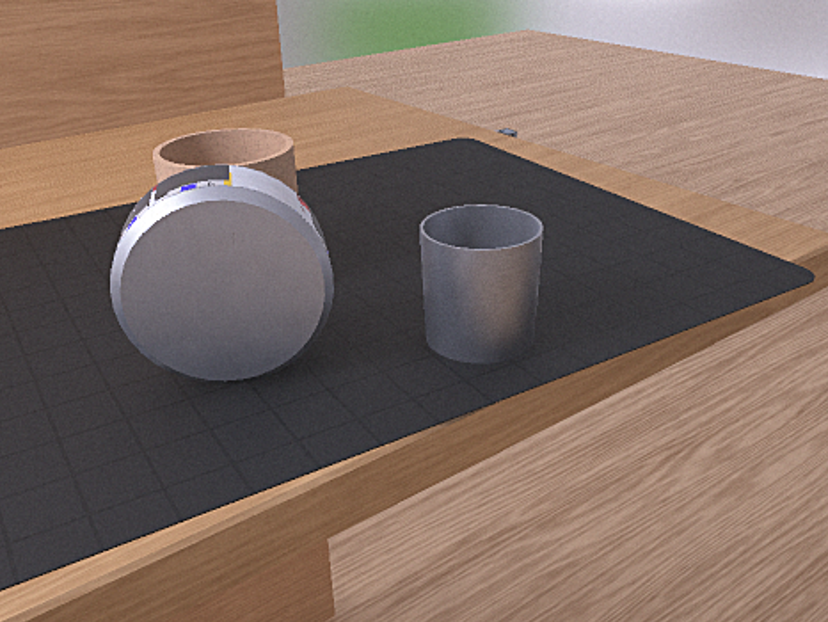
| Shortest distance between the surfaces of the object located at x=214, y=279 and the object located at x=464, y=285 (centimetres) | 3.9 |
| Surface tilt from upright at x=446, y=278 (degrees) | 2 |
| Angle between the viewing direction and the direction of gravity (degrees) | 63 |
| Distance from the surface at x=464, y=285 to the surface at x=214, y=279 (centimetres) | 9.9 |
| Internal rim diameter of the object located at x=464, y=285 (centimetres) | 4.9 |
